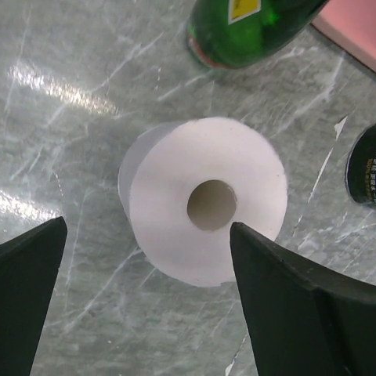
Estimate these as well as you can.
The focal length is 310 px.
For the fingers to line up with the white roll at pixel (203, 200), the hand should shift 35 mm right.
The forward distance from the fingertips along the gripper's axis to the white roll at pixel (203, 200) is 45 mm.
